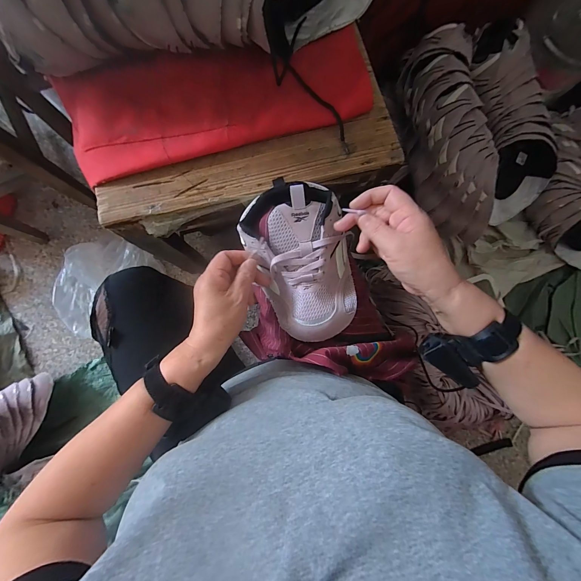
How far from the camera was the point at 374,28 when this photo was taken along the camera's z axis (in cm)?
63.3

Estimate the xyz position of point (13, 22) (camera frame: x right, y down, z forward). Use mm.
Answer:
(-294, -284, 301)

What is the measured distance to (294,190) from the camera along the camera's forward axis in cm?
34.6

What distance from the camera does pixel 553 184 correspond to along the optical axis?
2.539 ft

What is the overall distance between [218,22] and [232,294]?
1.021 feet

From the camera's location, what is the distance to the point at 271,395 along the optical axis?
1.059 ft

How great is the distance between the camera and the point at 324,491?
191 millimetres

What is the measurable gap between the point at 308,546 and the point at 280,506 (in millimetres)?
32

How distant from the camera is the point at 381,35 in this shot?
65.3 centimetres

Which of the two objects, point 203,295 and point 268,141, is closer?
point 203,295

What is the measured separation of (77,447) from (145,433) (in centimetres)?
5.9

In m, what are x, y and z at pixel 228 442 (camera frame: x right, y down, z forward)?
(-0.049, 0.122, 0.227)

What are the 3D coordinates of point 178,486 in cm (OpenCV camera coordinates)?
(-7.8, 13.6, 19.7)

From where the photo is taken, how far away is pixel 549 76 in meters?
0.729

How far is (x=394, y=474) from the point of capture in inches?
7.41

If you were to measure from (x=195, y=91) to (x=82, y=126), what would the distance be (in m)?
0.162

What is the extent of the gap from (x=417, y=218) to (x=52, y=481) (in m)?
0.426

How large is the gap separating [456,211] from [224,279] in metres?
0.621

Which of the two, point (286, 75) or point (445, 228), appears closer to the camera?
point (286, 75)

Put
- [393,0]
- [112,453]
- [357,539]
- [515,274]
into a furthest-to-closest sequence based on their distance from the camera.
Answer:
[515,274] > [393,0] > [112,453] > [357,539]

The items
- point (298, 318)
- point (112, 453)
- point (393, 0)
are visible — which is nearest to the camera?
point (112, 453)

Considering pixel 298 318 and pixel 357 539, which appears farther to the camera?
pixel 298 318

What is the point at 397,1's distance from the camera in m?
0.611
